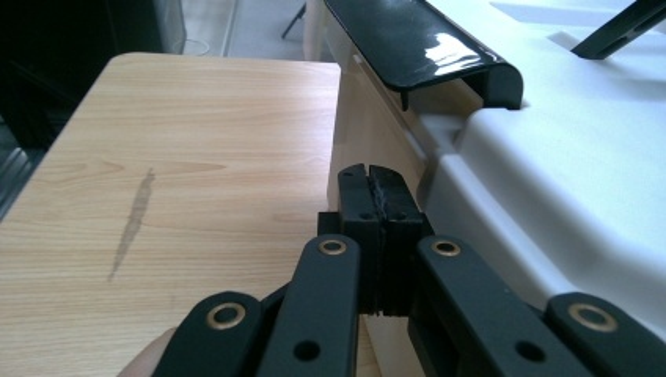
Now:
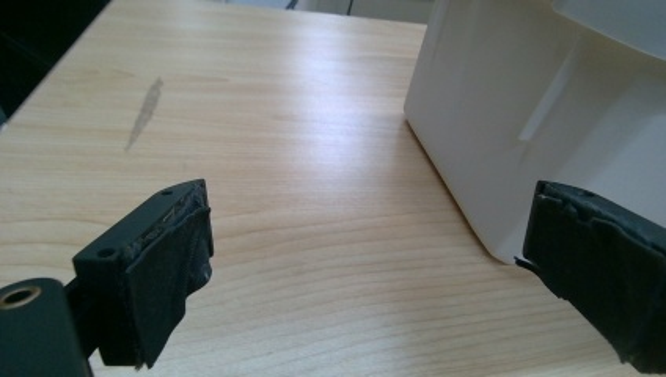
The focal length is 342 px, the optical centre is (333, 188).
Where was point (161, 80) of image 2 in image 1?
[152, 173]
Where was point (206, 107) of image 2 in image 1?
[199, 209]
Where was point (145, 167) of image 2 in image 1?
[129, 303]
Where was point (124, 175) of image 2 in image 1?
[106, 317]
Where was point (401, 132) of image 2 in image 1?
hidden
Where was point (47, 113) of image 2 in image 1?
[27, 232]
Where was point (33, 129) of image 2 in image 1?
[9, 256]
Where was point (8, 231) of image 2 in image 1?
out of view
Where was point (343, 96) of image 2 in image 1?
hidden
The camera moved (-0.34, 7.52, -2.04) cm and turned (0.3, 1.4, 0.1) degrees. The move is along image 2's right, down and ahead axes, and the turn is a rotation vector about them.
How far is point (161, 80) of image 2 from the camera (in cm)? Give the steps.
Match in image 1: (152, 173)
Lens distortion: small
Without the rotation = (152, 173) rotated by (-0.3, -1.4, -0.1) degrees = (141, 175)
Parallax in y = 175 - 80 = 95 px
Pixels from centre = 175 - 188 = -13 px
Depth = (focal length * move down - pixels from centre * move ahead) / parallax = (342 * 7.52 - (-13) * (-2.04)) / 95 = (2571.84 - 26.52) / 95 = 2545.32 / 95 = 26.8 cm
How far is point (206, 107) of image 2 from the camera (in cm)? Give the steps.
Match in image 1: (199, 209)
Lens distortion: small
Without the rotation = (199, 209) rotated by (-0.3, -1.4, -0.1) degrees = (189, 211)
Parallax in y = 211 - 107 = 104 px
Pixels from centre = 211 - 188 = 23 px
Depth = (focal length * move down - pixels from centre * move ahead) / parallax = (342 * 7.52 - 23 * (-2.04)) / 104 = (2571.84 - (-46.92)) / 104 = 2618.76 / 104 = 25.2 cm
